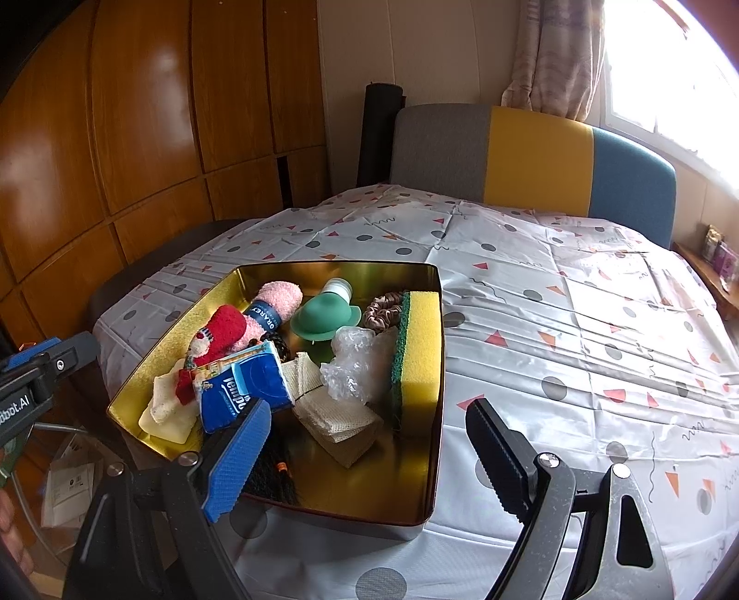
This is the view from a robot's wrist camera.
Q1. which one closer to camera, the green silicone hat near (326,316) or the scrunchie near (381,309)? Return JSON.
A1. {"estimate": "green silicone hat"}

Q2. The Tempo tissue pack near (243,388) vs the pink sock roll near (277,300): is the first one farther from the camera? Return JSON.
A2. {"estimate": false}

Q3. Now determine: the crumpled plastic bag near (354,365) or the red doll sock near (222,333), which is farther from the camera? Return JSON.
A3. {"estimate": "red doll sock"}

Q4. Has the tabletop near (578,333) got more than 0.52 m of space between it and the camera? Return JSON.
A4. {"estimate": false}

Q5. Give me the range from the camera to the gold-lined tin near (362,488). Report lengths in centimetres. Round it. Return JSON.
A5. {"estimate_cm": 18}

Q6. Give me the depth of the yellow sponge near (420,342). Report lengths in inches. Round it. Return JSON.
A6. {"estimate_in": 8}

